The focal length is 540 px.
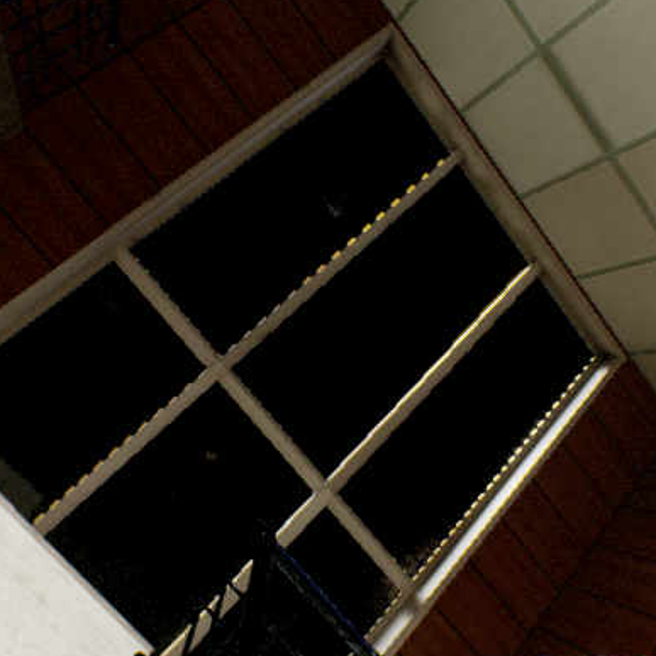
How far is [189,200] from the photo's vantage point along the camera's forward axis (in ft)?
14.3

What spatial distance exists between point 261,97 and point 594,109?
2.62 m

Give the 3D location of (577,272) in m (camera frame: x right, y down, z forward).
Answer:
(2.43, -0.53, 5.68)

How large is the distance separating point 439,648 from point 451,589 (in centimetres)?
50

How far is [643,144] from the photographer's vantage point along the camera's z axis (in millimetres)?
4456

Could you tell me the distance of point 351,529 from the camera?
4.58 m

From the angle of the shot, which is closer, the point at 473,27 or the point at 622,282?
the point at 473,27

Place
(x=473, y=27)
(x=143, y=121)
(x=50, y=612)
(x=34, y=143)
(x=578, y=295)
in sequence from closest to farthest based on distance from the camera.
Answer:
(x=50, y=612) → (x=34, y=143) → (x=143, y=121) → (x=473, y=27) → (x=578, y=295)

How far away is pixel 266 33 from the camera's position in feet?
15.3

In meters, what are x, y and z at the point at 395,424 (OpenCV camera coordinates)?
(0.57, 0.87, 4.84)

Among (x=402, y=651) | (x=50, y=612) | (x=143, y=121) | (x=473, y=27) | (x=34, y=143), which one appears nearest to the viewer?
(x=50, y=612)

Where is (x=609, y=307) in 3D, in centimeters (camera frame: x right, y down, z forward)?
(275, -18, 569)

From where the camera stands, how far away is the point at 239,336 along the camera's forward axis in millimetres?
4405

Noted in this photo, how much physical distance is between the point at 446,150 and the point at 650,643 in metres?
4.54

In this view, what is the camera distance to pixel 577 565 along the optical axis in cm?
533

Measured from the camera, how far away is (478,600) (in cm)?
483

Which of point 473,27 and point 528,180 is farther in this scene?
point 528,180

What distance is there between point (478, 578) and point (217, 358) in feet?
9.97

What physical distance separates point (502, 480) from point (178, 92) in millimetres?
4472

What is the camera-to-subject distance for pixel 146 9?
425cm

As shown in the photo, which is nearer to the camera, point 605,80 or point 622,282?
point 605,80

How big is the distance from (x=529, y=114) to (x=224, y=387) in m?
3.48

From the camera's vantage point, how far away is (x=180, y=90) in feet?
14.0
